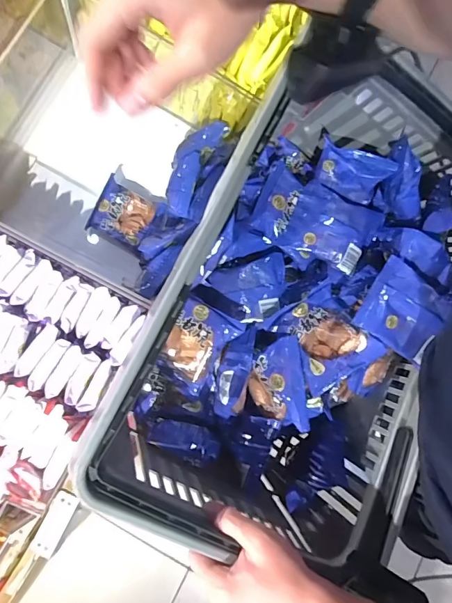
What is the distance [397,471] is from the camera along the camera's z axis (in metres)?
0.414

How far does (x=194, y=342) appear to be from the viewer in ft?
1.466

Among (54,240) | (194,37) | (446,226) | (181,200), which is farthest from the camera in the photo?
(54,240)

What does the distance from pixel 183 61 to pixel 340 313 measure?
304 millimetres

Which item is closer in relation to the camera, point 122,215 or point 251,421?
point 251,421

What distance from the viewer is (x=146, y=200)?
61.1 cm

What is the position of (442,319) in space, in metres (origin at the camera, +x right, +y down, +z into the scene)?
(0.224, 0.018, 0.415)

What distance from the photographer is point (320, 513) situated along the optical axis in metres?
0.474

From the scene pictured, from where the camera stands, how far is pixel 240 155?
1.106 feet

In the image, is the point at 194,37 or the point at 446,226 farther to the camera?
the point at 446,226

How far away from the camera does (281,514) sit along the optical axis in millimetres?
461

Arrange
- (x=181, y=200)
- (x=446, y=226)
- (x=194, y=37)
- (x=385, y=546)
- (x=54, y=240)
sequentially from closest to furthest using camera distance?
(x=194, y=37), (x=385, y=546), (x=446, y=226), (x=181, y=200), (x=54, y=240)

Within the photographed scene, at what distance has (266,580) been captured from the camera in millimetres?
322

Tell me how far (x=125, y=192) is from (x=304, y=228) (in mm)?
283

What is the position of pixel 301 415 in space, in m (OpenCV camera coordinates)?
(0.075, 0.113, 0.399)

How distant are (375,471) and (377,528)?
5.4cm

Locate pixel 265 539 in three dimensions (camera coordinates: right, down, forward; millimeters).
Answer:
(33, 198, 334)

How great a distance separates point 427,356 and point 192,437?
26.2cm

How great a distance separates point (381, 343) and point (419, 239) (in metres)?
0.118

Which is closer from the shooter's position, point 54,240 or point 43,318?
point 43,318

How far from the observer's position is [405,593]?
36.0cm

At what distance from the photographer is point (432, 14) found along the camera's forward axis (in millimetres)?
261

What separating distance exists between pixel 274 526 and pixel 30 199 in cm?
55.6
